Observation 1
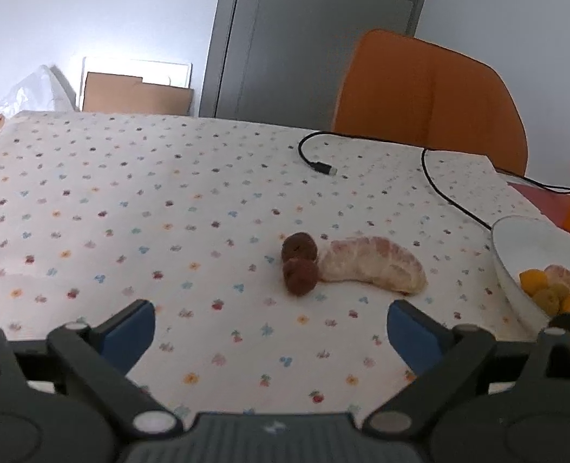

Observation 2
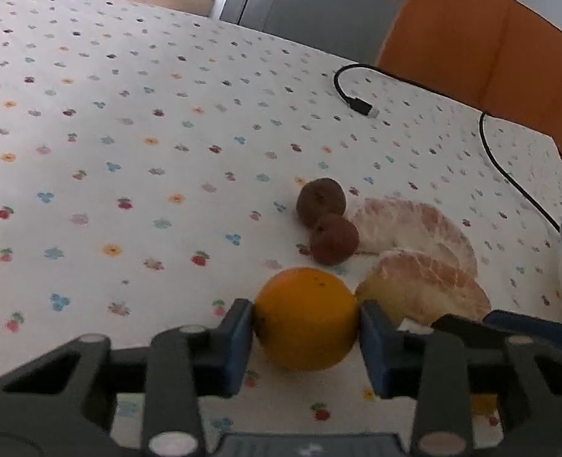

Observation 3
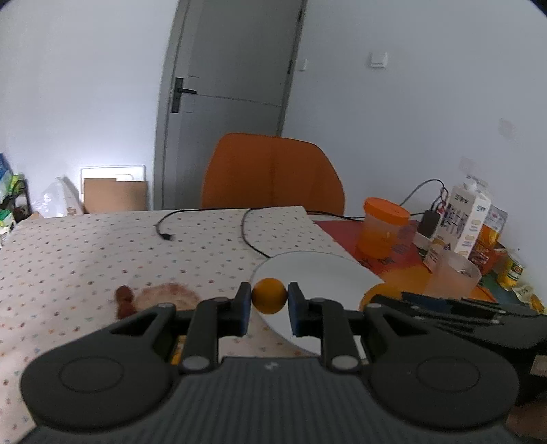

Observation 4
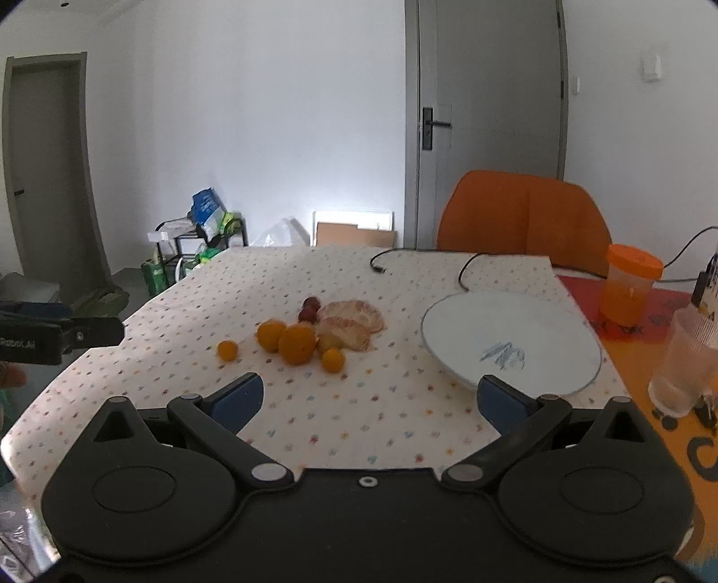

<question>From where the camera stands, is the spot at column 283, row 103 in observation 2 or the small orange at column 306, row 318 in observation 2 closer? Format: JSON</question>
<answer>{"answer": "small orange at column 306, row 318 in observation 2"}</answer>
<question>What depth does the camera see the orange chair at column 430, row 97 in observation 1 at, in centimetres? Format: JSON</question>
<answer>{"answer_cm": 76.4}</answer>
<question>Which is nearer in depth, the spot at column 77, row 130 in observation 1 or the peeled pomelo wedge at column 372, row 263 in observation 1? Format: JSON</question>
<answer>{"answer": "peeled pomelo wedge at column 372, row 263 in observation 1"}</answer>
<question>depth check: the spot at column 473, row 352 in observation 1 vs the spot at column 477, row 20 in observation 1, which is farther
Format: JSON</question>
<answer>{"answer": "spot at column 477, row 20 in observation 1"}</answer>
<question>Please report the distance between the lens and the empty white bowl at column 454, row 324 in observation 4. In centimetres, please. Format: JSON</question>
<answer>{"answer_cm": 39.1}</answer>
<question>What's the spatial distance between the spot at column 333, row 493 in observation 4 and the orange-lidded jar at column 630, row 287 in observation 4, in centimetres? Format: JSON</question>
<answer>{"answer_cm": 51.7}</answer>
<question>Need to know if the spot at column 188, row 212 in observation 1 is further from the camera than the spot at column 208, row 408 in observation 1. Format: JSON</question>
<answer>{"answer": true}</answer>
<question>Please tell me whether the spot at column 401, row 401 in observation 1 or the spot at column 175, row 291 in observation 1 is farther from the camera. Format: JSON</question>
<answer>{"answer": "spot at column 175, row 291 in observation 1"}</answer>
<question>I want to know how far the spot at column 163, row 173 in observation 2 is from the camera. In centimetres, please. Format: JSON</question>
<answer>{"answer_cm": 22.9}</answer>
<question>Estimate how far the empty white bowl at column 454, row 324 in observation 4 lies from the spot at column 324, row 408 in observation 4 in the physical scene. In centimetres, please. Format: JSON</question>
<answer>{"answer_cm": 18.5}</answer>
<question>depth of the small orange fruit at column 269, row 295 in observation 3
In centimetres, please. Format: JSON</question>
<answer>{"answer_cm": 13.6}</answer>
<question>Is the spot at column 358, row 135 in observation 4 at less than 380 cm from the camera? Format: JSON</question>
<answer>{"answer": true}</answer>
